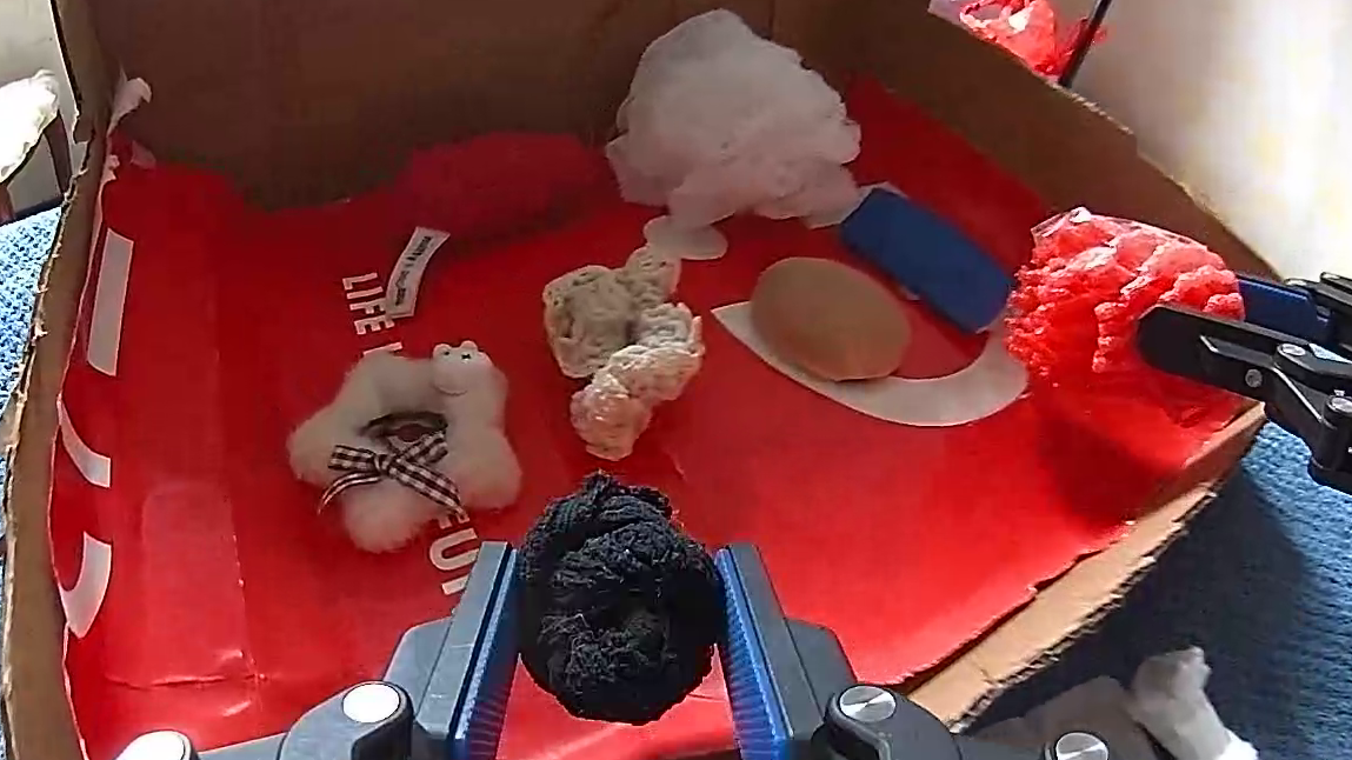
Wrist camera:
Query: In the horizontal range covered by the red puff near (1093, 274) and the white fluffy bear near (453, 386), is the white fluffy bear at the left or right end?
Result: left
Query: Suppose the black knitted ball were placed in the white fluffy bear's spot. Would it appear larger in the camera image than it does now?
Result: no
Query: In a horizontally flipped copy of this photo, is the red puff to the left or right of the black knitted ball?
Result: left
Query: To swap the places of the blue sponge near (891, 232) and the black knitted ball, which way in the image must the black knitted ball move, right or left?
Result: right
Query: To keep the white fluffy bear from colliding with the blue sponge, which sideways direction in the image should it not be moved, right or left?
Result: right
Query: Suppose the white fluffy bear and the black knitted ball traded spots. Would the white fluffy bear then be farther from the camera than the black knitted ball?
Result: no
